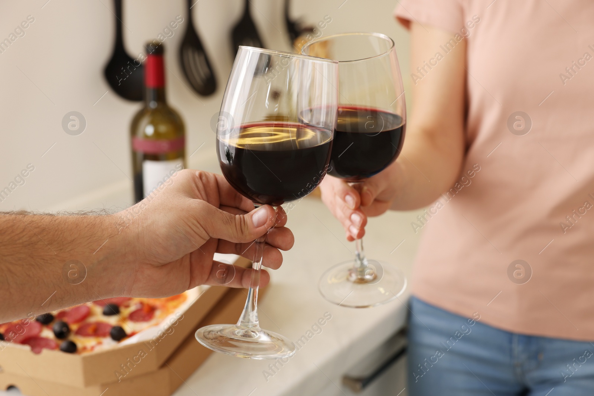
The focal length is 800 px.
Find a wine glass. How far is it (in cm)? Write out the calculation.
Location: (271, 160)
Edge pixels: (243, 357), (288, 53)
Apparent span = √((288 − 243)² + (357 − 53)²) = 307 px
Physical span ≈ 25.1 cm
Depth = focal length × physical span ÷ apparent span = 800 × 25.1 ÷ 307 = 65.4 cm
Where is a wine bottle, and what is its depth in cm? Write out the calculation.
Location: (156, 130)
Edge pixels: (148, 195), (157, 45)
Apparent span = √((157 − 148)² + (195 − 45)²) = 150 px
Physical span ≈ 20.1 cm
Depth = focal length × physical span ÷ apparent span = 800 × 20.1 ÷ 150 = 107.2 cm
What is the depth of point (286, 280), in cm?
105.9
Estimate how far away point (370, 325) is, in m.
0.967
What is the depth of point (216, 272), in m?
0.757
